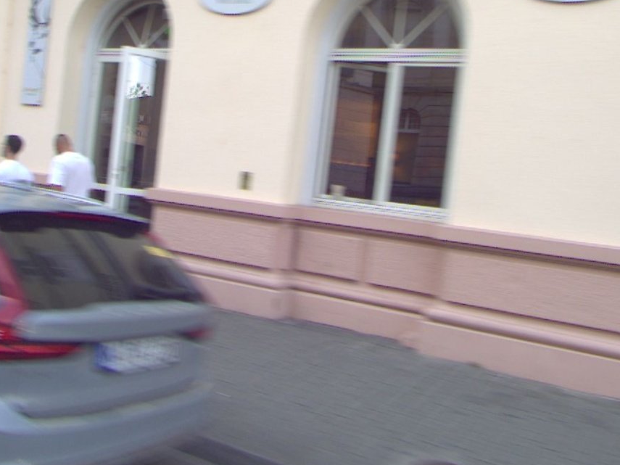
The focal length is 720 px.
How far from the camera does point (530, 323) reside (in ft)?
21.6

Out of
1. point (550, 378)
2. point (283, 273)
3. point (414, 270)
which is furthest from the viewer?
point (283, 273)

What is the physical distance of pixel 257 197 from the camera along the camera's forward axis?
7.88 meters

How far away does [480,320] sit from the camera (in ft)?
22.0

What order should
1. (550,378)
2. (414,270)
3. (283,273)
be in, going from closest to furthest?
(550,378) → (414,270) → (283,273)

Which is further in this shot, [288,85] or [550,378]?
[288,85]

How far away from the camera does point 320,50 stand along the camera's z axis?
787 cm

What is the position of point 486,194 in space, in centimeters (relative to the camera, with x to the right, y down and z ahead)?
(162, -35, 680)

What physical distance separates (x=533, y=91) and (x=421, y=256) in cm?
186

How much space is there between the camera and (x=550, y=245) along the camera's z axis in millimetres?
6445

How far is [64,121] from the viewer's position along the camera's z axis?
9392 millimetres

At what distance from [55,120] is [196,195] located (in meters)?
2.57

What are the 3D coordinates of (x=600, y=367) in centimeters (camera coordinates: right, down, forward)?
(241, 108, 626)

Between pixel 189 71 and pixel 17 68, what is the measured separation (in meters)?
2.98

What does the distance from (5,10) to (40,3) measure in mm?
664

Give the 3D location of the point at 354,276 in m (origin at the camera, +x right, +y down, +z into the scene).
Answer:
(0.46, 0.44, 7.64)

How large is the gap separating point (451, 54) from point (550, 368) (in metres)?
3.09

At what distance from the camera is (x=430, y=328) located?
22.6 feet

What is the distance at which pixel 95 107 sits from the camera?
9.58 m

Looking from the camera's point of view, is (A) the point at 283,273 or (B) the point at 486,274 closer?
(B) the point at 486,274

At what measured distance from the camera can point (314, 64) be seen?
7918 millimetres

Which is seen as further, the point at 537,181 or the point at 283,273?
the point at 283,273

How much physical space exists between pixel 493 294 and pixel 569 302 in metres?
0.64
